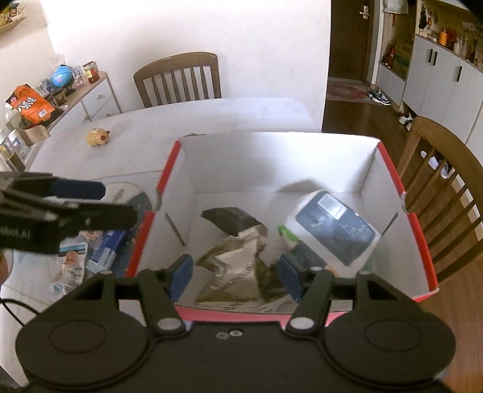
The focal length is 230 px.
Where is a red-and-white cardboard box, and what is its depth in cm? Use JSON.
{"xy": [422, 241], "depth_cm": 16.0}
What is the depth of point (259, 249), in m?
0.256
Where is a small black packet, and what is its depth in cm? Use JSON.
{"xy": [232, 219], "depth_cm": 26.9}
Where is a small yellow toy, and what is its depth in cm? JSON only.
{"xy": [98, 136], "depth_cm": 49.1}
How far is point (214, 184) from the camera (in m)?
0.349
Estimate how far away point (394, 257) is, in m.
0.210
